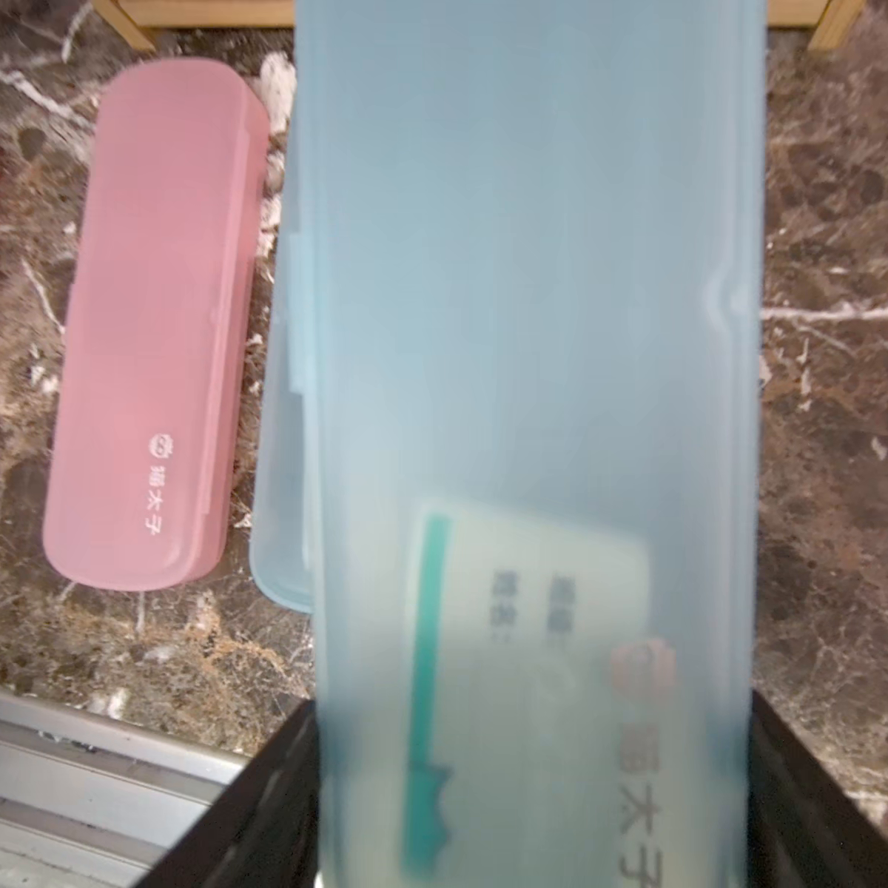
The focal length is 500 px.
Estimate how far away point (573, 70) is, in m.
0.074
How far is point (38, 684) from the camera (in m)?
0.226
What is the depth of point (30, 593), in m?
0.230
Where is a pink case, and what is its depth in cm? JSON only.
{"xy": [158, 306], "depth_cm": 21.2}
